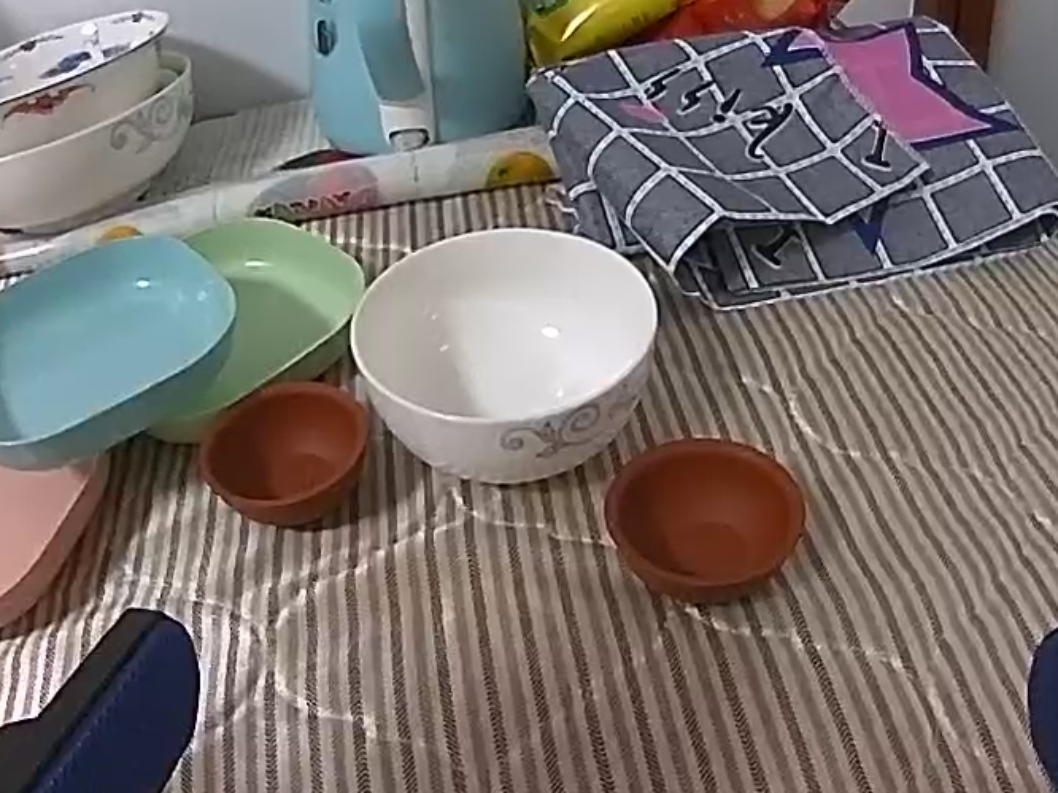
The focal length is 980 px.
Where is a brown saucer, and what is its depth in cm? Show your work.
Pixel: (696, 517)
Edges: (606, 521), (804, 521)
Size in the image = 804 - 606 = 198 px
Physical size ≈ 7.2 cm
Depth = focal length × physical size / size in the image = 980 × 7.2 / 198 = 35.6 cm
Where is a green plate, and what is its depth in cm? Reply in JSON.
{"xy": [299, 286], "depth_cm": 49.7}
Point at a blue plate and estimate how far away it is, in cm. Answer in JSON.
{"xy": [70, 358], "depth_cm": 41.7}
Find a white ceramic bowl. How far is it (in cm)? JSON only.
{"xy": [53, 86], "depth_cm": 49.4}
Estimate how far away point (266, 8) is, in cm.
66.9
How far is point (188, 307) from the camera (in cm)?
43.0
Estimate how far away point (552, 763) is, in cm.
29.8
